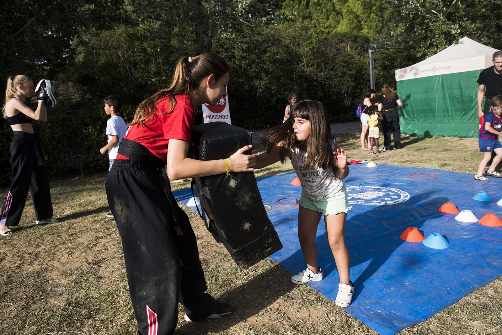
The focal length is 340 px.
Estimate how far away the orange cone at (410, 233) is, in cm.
378.1
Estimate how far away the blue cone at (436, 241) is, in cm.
359.0
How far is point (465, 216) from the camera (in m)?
4.242
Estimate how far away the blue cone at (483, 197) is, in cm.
500.4
